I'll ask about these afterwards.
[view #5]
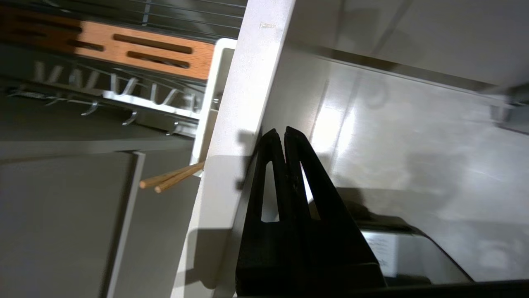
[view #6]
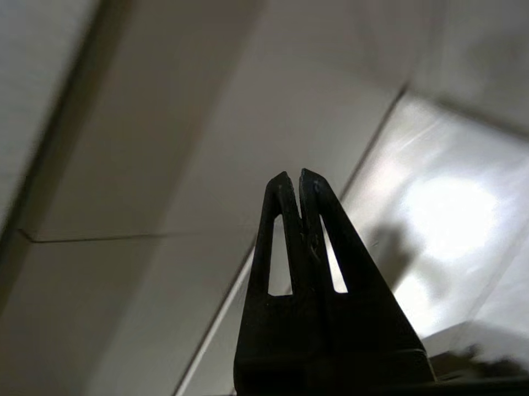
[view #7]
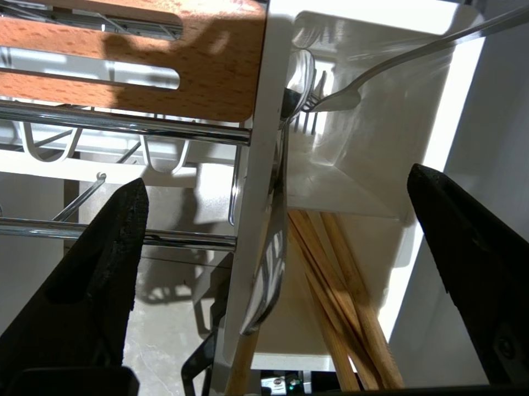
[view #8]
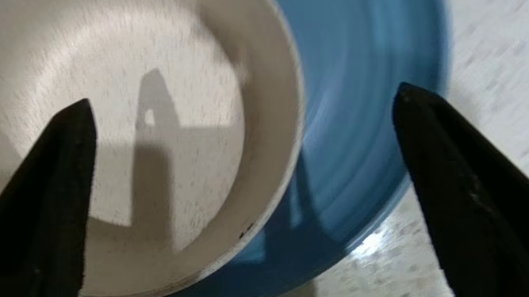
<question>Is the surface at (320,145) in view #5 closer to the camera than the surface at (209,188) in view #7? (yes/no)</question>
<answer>no</answer>
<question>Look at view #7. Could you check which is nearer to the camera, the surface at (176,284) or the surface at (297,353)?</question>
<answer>the surface at (297,353)</answer>
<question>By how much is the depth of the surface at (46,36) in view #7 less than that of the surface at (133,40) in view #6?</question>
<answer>10.9 centimetres</answer>
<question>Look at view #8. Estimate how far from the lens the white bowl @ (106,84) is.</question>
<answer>18.5 centimetres</answer>
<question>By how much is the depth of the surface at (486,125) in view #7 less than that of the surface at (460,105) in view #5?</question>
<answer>60.4 centimetres</answer>
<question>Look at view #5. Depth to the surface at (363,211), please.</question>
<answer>85.2 centimetres</answer>
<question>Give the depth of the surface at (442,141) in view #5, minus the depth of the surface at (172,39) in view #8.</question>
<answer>59.1 centimetres</answer>
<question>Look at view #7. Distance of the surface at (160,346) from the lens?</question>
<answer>84.8 centimetres</answer>
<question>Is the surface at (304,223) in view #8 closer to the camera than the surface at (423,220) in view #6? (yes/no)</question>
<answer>yes</answer>
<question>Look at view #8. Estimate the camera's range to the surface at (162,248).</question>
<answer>17.6 centimetres</answer>
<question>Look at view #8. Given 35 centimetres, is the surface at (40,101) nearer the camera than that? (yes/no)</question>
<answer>yes</answer>
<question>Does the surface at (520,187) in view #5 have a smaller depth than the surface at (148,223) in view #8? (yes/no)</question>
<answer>no</answer>
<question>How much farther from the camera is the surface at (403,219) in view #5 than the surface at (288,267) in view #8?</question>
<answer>64.5 centimetres</answer>
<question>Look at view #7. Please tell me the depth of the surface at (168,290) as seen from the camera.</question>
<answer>79.2 centimetres</answer>
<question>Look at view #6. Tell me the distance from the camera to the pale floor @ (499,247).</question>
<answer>77.3 centimetres</answer>
